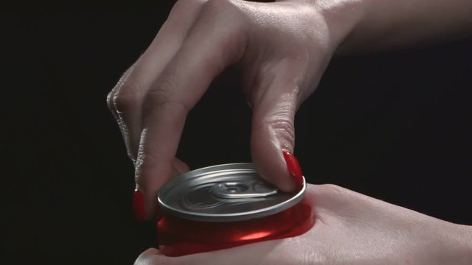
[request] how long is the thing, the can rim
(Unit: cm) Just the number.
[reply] 5.1
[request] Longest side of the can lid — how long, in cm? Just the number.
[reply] 5.5
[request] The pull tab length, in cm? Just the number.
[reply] 2.6
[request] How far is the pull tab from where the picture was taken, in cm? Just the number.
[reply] 38.0
